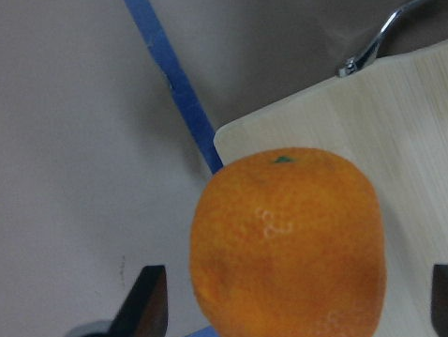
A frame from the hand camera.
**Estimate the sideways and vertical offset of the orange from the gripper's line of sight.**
Left by 0.004 m and up by 0.019 m.

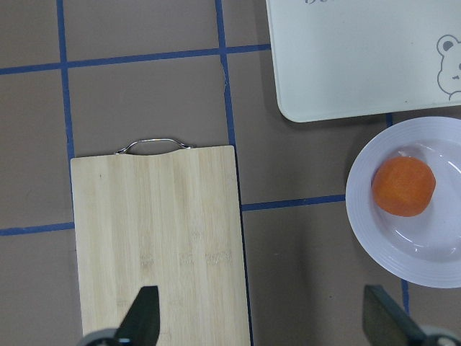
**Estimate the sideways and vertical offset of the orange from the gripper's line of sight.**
Right by 0.222 m and up by 0.013 m.

